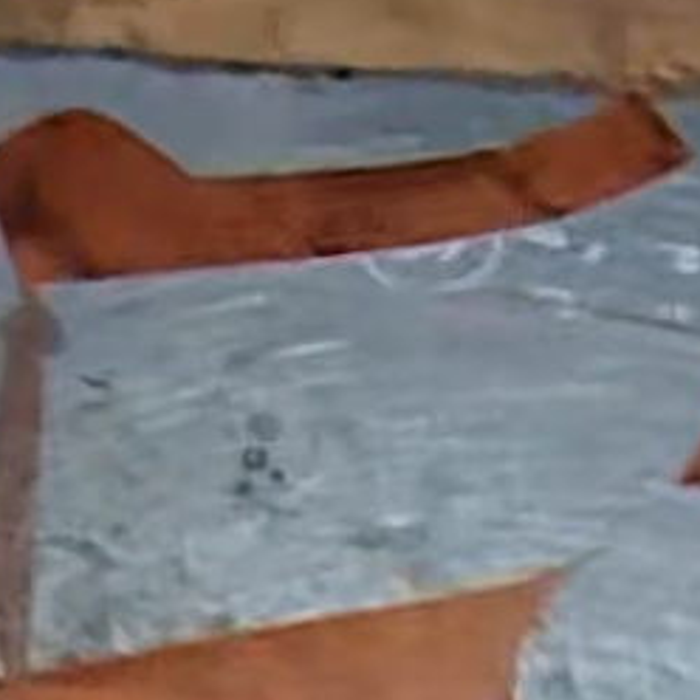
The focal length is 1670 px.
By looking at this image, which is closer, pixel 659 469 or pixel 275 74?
pixel 659 469

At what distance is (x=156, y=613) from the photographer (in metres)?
0.481

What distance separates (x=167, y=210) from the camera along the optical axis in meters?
0.549

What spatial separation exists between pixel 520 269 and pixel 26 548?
18.7 cm

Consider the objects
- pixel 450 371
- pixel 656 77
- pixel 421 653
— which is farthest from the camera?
pixel 656 77

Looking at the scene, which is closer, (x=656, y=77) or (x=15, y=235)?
(x=15, y=235)

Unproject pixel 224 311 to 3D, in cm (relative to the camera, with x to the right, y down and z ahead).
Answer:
(-4.0, -1.2, 53.6)

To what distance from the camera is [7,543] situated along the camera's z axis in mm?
488

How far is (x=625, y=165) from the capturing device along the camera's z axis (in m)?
0.577

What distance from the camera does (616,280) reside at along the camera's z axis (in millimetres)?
559

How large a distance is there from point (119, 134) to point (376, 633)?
7.53 inches

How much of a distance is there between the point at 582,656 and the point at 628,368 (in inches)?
3.98

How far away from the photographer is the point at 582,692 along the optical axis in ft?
1.591

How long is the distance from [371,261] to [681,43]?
0.153 metres

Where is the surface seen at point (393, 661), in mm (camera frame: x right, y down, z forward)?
(12, 90, 483)

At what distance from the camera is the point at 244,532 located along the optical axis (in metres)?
0.498

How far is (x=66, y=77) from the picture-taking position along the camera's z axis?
56.8 cm

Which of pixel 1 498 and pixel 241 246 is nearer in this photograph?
pixel 1 498

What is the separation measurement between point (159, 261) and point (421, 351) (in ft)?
0.295

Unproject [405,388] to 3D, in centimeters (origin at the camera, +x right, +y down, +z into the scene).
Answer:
(1.7, 1.2, 52.8)

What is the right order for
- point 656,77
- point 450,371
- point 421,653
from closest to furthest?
point 421,653
point 450,371
point 656,77

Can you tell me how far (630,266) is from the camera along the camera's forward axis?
0.561 m

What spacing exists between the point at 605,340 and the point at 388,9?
16.1 cm
